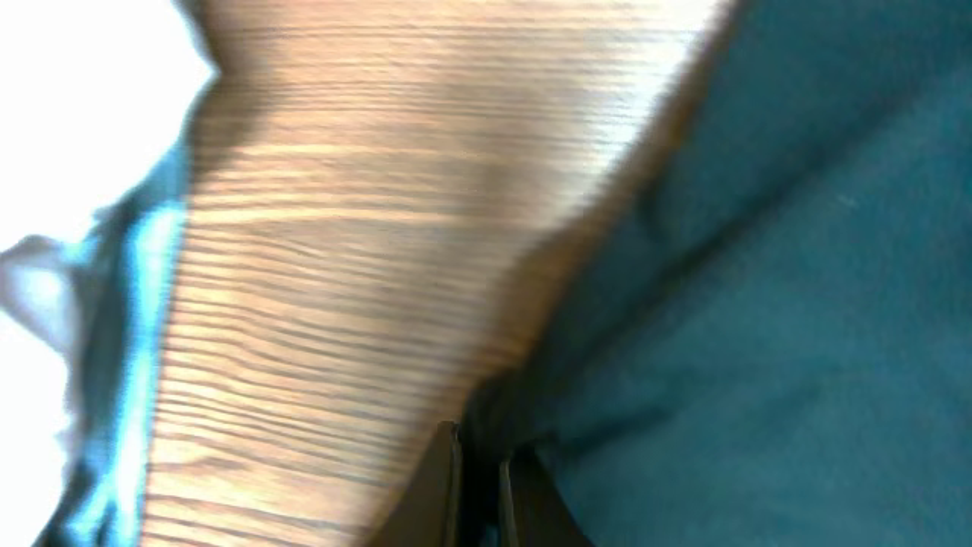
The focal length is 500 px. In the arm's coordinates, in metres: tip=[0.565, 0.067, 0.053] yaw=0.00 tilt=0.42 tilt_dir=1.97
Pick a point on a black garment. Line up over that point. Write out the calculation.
Black garment: pixel (737, 397)
Spot straight below the gripper: (515, 375)
Gap right in the image ≈ 0.061 m
Gap up in the image ≈ -0.001 m
Image right, in the arm's axes = (cos(yaw), sin(yaw)) = (cos(0.00), sin(0.00)) = (1.000, 0.000)
Image up, in the arm's axes = (-sin(yaw), cos(yaw)) = (0.000, 1.000)
Move = gap right * image right + gap up * image up = 0.061 * (1.000, 0.000) + (-0.001) * (0.000, 1.000) = (0.061, -0.001) m
Target = tip + move = (0.565, 0.067) + (0.061, -0.001) = (0.626, 0.066) m
Distance to move = sqrt(0.061^2 + (-0.001)^2) = 0.061 m
Lined up before moving (within 0.02 m)? 0.061 >= 0.02, so no
